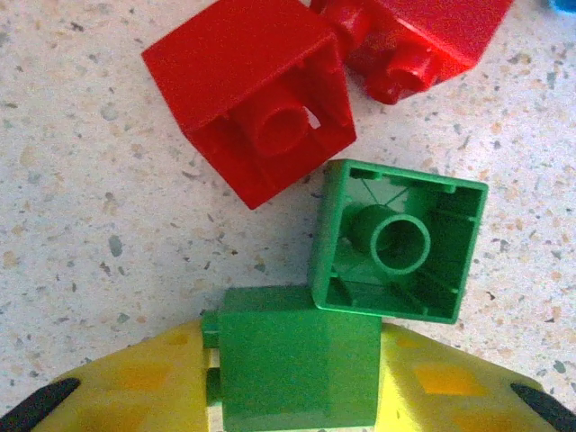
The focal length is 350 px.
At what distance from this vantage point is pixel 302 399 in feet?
0.267

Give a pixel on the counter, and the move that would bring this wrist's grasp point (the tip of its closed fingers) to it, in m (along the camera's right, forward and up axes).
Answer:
[90,189], offset (-0.051, -0.005, 0.041)

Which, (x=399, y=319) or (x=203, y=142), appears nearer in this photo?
(x=203, y=142)

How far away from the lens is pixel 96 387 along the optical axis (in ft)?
0.199

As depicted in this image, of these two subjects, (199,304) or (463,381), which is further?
(199,304)

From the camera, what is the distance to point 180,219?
0.091m

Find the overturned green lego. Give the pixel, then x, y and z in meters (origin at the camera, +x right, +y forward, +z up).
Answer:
(398, 241), at (0.027, 0.086, -0.006)

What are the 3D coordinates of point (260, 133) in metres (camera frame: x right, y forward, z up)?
(-0.006, 0.071, 0.017)

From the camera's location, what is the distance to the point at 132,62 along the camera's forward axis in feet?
0.278

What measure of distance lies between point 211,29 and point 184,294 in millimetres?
65

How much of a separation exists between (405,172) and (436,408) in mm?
43

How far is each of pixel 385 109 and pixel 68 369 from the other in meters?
0.110

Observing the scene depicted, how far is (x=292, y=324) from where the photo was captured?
0.261ft

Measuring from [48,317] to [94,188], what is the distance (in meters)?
0.037

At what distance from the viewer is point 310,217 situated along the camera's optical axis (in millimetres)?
94

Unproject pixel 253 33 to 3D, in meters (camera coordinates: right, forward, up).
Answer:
(-0.006, 0.065, 0.034)

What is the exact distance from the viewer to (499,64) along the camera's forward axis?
0.092 meters

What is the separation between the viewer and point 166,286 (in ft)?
0.306
